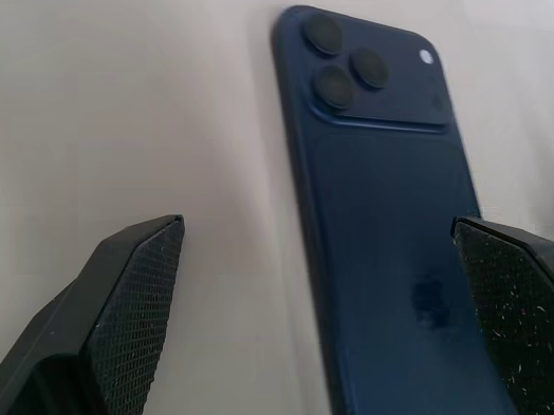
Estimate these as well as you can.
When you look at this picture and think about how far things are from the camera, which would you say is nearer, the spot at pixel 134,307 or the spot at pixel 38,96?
the spot at pixel 134,307

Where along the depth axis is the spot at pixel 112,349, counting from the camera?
About 2.5 in.

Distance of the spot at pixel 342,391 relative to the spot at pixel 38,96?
~4.1 in

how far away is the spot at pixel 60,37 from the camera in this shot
The spot at pixel 60,37 sits about 4.0 in away.

